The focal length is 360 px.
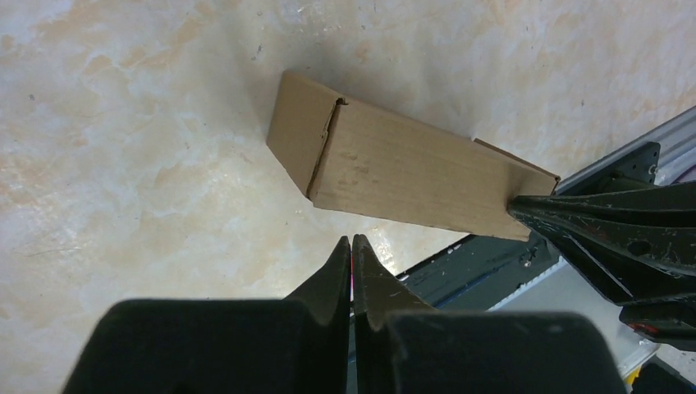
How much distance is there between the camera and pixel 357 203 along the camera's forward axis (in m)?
0.176

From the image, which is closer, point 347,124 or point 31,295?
point 347,124

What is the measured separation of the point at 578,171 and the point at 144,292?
45.4 cm

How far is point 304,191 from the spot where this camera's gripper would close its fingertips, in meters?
0.042

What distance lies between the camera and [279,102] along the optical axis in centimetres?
23.0

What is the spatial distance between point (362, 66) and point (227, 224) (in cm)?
14.9

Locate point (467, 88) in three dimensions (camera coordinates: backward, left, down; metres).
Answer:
(-0.300, -0.096, -0.092)

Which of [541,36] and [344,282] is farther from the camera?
[541,36]

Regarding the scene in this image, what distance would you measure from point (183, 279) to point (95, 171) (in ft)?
0.308

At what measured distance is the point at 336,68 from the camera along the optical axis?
24.6cm

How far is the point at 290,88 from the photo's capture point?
21.4 centimetres

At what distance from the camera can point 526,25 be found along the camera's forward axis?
0.301 meters

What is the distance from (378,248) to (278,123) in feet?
0.510

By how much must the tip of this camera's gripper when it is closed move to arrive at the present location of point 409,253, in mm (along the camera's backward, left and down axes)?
(-196, -55, 35)

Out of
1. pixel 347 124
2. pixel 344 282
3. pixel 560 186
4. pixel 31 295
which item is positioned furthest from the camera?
pixel 560 186

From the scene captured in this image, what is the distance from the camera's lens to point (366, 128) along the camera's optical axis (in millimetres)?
166

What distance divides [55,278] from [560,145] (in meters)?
0.454

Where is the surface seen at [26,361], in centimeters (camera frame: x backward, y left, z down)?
(-23.1, 21.5, 10.8)

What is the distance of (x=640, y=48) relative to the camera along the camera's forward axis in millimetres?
377

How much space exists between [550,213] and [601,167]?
0.965 ft

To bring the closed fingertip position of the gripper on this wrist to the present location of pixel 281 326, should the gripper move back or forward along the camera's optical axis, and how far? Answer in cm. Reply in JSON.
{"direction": "back", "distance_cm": 11.7}

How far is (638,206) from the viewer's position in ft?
0.556

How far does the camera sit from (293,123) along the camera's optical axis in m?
0.201

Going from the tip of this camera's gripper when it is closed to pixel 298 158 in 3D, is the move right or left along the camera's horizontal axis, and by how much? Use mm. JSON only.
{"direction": "left", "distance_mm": 29}

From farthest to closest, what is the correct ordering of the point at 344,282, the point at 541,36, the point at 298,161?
the point at 541,36 → the point at 298,161 → the point at 344,282

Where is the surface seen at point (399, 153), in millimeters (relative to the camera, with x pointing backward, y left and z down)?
(-178, -23, -22)

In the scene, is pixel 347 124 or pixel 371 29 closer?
pixel 347 124
